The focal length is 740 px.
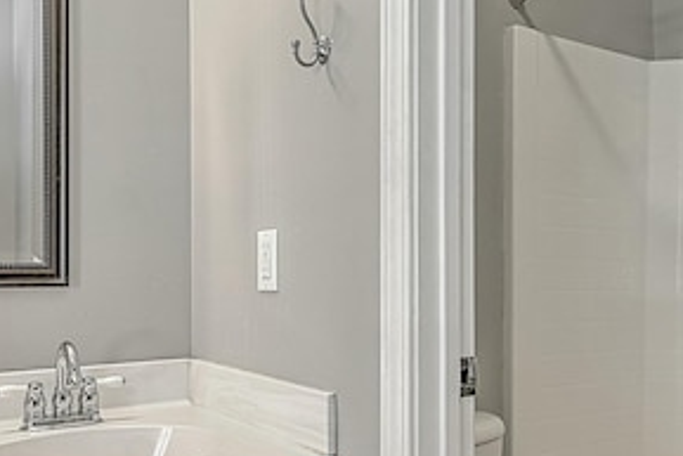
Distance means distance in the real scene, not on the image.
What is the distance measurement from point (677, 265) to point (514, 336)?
774 mm

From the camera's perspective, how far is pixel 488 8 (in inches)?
85.1

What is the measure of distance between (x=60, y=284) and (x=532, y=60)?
1.44m

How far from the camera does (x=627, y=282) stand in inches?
94.1

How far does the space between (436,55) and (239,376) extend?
28.6 inches

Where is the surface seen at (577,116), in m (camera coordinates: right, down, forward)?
(0.71, -0.33, 2.28)

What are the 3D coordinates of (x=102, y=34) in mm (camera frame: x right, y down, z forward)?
(-511, -411, 1588)

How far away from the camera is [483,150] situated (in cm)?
212

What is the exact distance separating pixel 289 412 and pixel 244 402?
0.17m

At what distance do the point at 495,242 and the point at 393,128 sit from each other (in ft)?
3.61

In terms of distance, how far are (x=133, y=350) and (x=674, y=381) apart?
5.89 ft

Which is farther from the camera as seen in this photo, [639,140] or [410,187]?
[639,140]

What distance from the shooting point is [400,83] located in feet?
3.60

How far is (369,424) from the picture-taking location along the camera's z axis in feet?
3.74

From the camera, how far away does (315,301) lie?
1265 millimetres

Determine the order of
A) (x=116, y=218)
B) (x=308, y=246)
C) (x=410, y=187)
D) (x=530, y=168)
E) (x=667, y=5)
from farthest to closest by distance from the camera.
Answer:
(x=667, y=5) > (x=530, y=168) > (x=116, y=218) > (x=308, y=246) > (x=410, y=187)

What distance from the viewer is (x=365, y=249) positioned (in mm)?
1157

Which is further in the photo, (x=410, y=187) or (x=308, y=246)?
(x=308, y=246)

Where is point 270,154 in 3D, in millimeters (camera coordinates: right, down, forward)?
(-135, -136, 1400)

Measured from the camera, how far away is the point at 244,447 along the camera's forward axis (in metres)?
1.27

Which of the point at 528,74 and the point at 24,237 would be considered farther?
the point at 528,74

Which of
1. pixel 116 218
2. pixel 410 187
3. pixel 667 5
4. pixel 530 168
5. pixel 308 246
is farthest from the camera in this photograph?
pixel 667 5

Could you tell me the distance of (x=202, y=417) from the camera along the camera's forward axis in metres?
1.50
